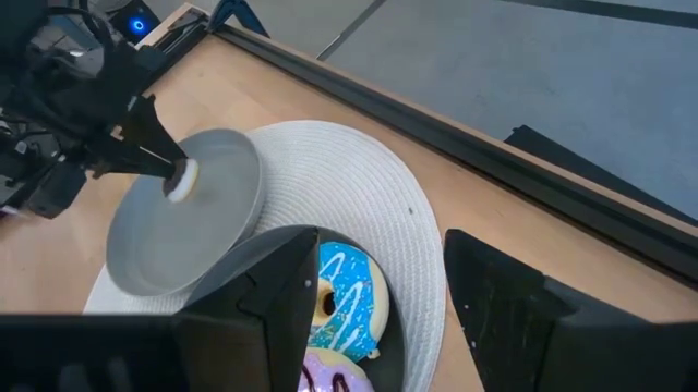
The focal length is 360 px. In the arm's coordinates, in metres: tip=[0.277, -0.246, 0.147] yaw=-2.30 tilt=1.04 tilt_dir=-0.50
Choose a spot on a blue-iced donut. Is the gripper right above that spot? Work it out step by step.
Blue-iced donut: at (348, 299)
Spot straight below the gripper: (449, 356)
Offset right in the picture ≈ -0.050 m
Offset up in the picture ≈ 0.028 m
Picture right, in the arm's axes = (cos(yaw), sin(yaw)) = (cos(-2.30), sin(-2.30)) = (-0.666, -0.746)
Picture up, in the arm's axes = (-sin(yaw), cos(yaw)) = (0.746, -0.666)
Move = offset right * picture right + offset up * picture up = -0.050 * (-0.666, -0.746) + 0.028 * (0.746, -0.666) = (0.054, 0.019) m
New position = tip + move = (0.277, -0.246) + (0.054, 0.019) = (0.331, -0.227) m
Distance to move = sqrt(0.054^2 + 0.019^2) = 0.057 m
Lined up (within 0.02 m)? 0.057 >= 0.02, so no
